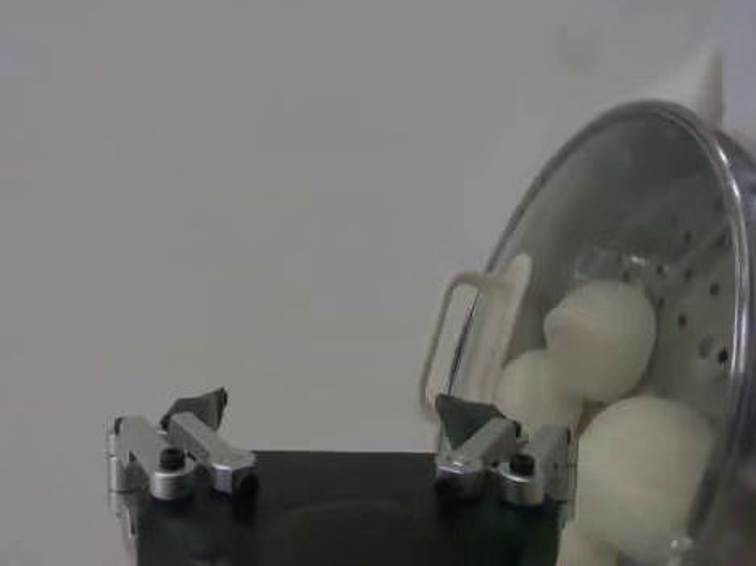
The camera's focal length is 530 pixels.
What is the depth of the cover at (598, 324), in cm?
33.3
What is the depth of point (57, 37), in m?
0.60
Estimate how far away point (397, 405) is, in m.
0.60
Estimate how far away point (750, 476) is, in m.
0.18
